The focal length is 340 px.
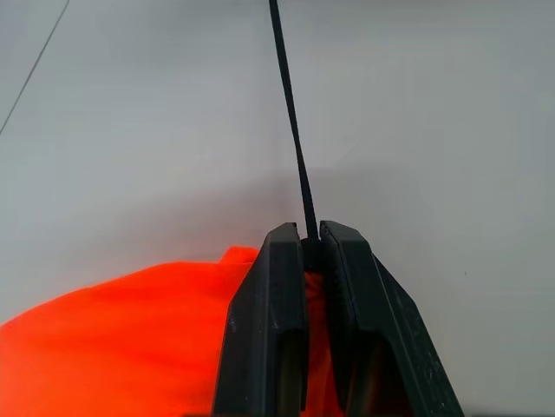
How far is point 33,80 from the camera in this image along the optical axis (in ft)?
0.895

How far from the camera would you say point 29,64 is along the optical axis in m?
0.285

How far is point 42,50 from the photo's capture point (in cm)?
28.7

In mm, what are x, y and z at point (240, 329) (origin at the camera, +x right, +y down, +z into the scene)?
(-7, 22, 62)

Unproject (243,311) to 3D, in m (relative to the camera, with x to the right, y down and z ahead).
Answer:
(-0.007, 0.020, 0.065)

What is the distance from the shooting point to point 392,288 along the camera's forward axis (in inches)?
2.66

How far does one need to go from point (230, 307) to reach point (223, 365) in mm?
12

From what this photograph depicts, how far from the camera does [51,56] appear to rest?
0.276m

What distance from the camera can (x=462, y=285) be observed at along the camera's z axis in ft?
0.349

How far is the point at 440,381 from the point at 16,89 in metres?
0.350

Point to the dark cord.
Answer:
(291, 113)

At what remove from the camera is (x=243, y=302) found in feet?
0.220

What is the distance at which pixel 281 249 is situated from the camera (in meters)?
0.076

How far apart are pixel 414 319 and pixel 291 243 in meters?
0.029
